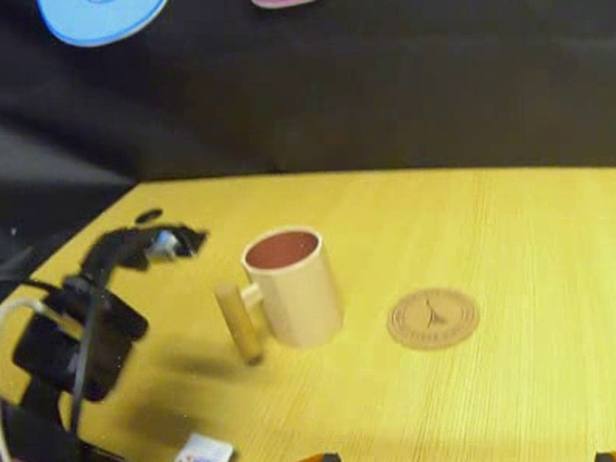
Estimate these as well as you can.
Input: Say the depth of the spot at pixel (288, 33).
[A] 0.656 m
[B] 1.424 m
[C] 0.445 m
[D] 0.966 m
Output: [A]
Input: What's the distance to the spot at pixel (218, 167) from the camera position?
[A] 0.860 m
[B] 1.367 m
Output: [A]
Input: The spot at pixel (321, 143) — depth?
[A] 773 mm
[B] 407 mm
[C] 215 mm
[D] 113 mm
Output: [A]
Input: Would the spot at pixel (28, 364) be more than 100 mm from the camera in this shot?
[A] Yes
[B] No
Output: [A]
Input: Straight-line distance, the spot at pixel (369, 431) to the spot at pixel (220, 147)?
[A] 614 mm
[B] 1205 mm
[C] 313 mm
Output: [A]
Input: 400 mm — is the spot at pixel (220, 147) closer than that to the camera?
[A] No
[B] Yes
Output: [A]
